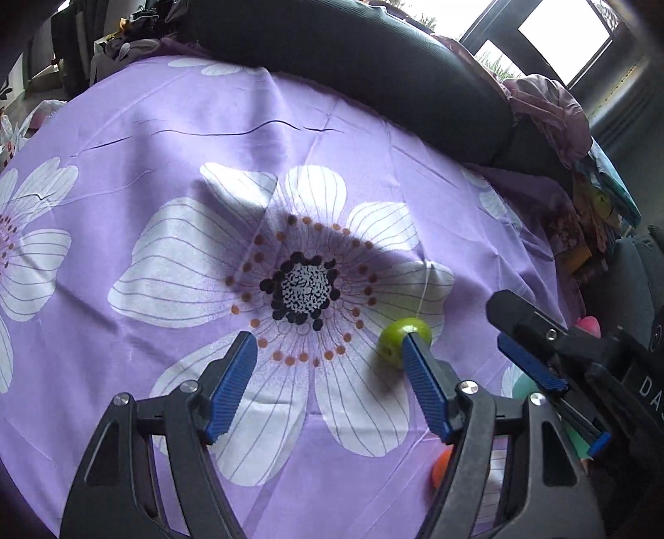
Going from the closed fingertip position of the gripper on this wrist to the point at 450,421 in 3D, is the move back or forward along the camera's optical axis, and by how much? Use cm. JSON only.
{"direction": "back", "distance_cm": 6.5}

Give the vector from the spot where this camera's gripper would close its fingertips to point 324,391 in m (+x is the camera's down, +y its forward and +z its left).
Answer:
(0.040, 0.016, 0.005)

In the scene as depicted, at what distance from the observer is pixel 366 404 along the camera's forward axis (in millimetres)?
152

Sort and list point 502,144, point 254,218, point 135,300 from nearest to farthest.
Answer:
point 135,300 < point 254,218 < point 502,144

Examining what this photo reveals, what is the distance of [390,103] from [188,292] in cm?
45.6

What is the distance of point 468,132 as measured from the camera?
0.412 meters

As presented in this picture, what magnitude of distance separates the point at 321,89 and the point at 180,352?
428 millimetres

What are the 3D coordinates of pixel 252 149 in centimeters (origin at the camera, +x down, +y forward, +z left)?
(-11.5, 21.0, 7.5)

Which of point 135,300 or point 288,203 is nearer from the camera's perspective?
point 135,300

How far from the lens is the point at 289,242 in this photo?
0.528 ft

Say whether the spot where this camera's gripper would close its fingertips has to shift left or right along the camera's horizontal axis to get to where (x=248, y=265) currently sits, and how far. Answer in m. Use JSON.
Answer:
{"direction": "left", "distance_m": 0.053}

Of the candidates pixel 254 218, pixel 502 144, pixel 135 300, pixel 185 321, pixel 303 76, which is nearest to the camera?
pixel 135 300

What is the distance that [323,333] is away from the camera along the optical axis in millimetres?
164

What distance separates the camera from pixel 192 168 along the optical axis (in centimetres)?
14.7

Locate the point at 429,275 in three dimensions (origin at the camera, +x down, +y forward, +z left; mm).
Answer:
(3, 191, -76)

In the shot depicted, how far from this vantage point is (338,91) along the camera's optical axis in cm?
37.4

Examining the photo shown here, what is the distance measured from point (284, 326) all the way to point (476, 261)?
0.788 ft

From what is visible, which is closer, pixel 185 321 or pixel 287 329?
pixel 185 321

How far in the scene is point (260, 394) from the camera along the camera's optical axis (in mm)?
130

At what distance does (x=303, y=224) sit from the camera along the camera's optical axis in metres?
0.163

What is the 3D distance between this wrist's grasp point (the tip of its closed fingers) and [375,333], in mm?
59

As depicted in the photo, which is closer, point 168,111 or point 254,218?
point 254,218

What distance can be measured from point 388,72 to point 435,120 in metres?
0.131

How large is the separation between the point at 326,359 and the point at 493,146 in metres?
0.561

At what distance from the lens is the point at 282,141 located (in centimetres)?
20.9

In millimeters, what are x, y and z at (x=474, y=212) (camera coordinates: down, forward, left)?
(-91, 339, -217)

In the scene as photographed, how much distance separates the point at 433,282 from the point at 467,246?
0.132 meters
